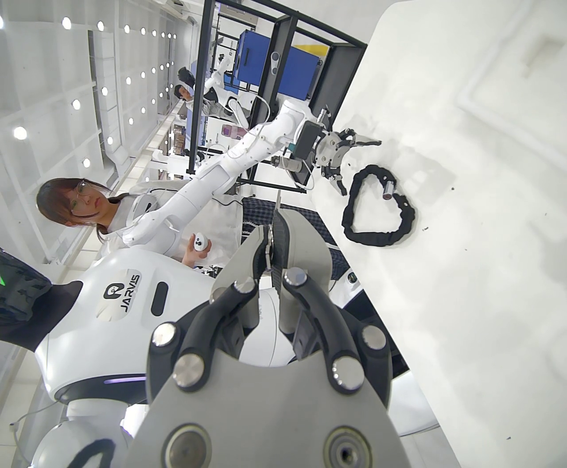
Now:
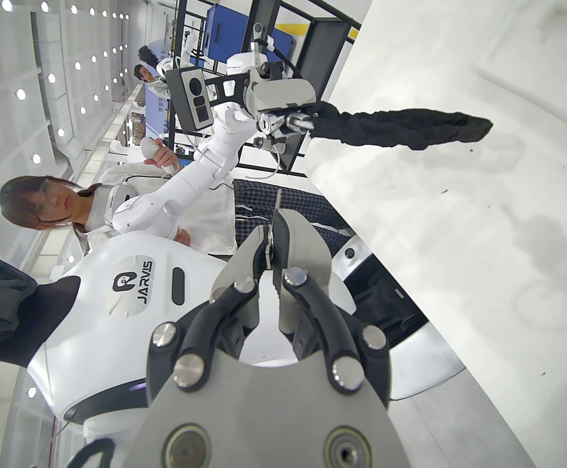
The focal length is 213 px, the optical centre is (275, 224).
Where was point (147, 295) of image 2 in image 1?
[129, 305]
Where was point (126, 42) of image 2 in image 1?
[173, 60]
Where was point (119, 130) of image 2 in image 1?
[161, 140]
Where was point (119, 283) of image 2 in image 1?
[109, 292]
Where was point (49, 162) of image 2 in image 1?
[98, 167]
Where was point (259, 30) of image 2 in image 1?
[276, 58]
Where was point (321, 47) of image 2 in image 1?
[339, 70]
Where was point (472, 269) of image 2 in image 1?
[447, 314]
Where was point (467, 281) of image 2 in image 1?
[441, 325]
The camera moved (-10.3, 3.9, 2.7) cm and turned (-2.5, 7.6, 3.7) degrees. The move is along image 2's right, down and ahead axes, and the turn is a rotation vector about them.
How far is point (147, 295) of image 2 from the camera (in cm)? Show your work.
Same point in image 1: (129, 305)
Lens distortion: small
Corrected for the turn = (129, 305) rotated by (2.5, -7.6, -3.7) degrees = (92, 313)
Parallax in x = 92 - 147 = -55 px
Pixels from centre = 92 - 275 = -183 px
Depth = (focal length * move right - pixels from centre * move ahead) / parallax = (213 * (-10.3) - (-183) * 2.7) / (-55) = (-2193.9 - (-494.1)) / (-55) = -1699.8 / (-55) = 30.9 cm
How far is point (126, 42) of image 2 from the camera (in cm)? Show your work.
Same point in image 1: (173, 60)
Lens distortion: too large to triangulate
Depth by eye ≈ 512.6 cm
